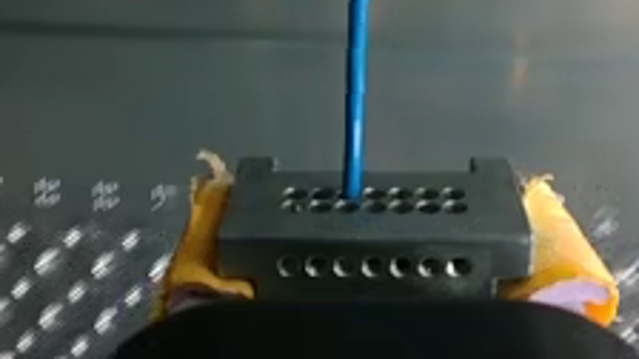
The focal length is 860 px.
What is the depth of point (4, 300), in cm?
29.4
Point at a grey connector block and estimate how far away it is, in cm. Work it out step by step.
Position in the image: (429, 240)
Edges: (221, 229), (529, 229)
Apparent size = 529 − 221 = 308 px
Physical size ≈ 3.9 cm
Depth = focal length × physical size / apparent size = 860 × 3.9 / 308 = 10.9 cm
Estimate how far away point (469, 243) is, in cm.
10.7
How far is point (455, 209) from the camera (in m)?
0.11
